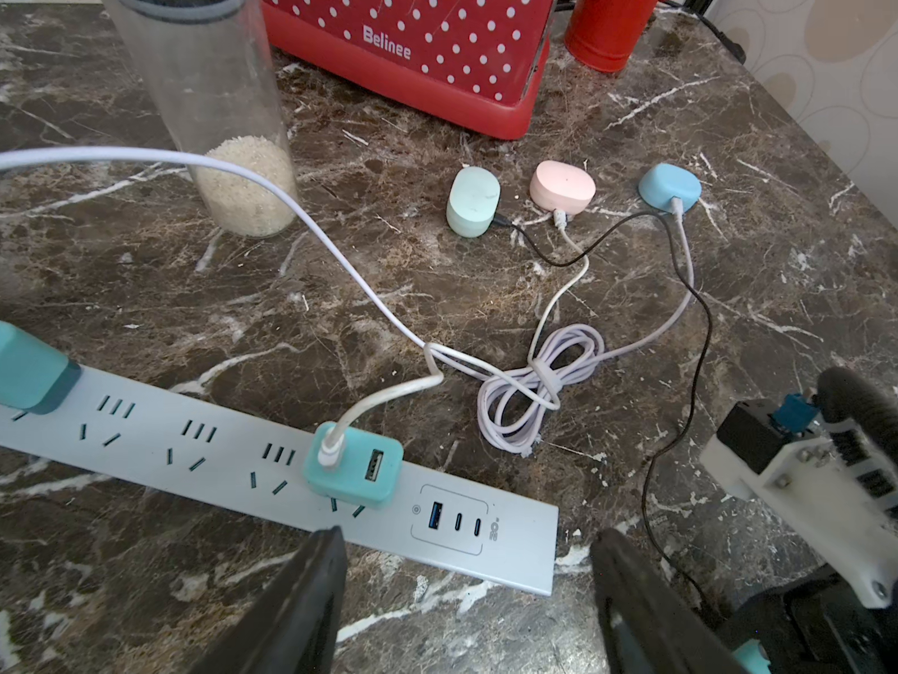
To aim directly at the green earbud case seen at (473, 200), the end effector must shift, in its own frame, up.
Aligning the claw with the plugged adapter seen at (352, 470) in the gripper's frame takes 48 mm left and 33 mm down.
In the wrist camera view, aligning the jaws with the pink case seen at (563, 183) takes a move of 91 mm right and 49 mm up.
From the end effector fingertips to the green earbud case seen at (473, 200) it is 264 mm.
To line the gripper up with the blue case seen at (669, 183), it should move 207 mm right and 45 mm up.
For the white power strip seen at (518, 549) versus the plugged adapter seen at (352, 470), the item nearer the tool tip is the plugged adapter.
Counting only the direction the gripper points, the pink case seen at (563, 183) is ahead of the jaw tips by 304 mm.
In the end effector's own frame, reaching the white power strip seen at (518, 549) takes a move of 29 mm right, 101 mm down and 72 mm forward.
